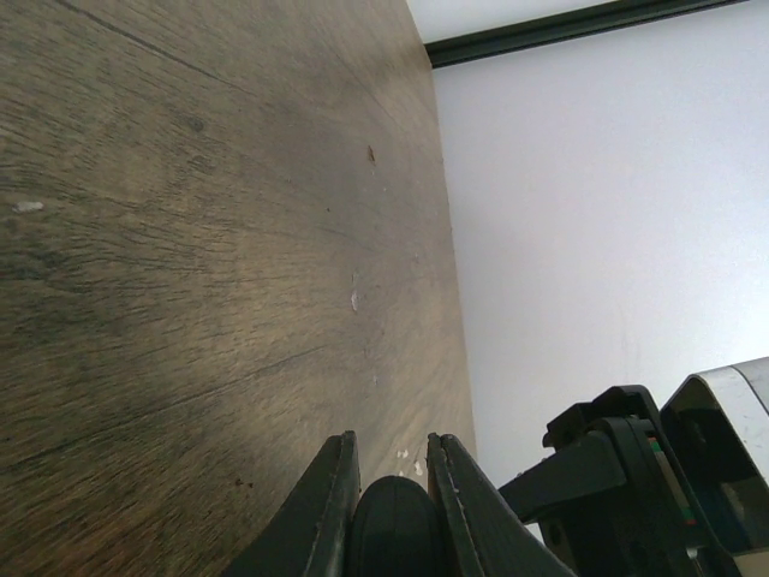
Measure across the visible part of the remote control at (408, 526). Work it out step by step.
True size ≈ 1.2 cm
Endpoints: (352, 526), (440, 526)
Size in pixels = 440 − 352 = 88 px
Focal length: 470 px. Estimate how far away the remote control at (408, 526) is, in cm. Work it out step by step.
Distance from the camera = focal length × true size / size in pixels = 470 × 1.2 / 88 = 6.4 cm
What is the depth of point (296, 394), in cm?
14.6
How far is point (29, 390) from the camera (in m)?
0.065
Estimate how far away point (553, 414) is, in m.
0.733
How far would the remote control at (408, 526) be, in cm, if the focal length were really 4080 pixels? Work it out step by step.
Distance from the camera = focal length × true size / size in pixels = 4080 × 1.2 / 88 = 55.6 cm
